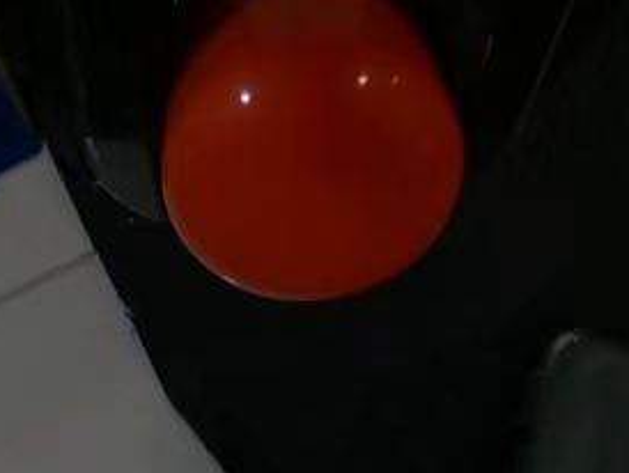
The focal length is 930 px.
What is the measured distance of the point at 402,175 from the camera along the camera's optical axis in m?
0.076

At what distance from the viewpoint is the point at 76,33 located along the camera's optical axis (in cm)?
6.8

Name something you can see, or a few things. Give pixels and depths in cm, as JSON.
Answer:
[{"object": "orange bottle", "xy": [313, 141], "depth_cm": 7.3}]

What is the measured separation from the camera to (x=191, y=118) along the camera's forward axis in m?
0.074

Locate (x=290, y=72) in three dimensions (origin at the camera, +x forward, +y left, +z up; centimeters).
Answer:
(7.1, 0.2, 1.2)

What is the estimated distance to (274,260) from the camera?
0.080m

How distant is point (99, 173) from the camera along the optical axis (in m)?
0.080

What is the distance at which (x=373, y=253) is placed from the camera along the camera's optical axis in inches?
3.17

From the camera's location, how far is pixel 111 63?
0.235 feet

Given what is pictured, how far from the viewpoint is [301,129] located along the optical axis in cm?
7.2

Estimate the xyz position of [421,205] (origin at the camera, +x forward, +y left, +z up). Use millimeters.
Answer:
(78, -9, 2)
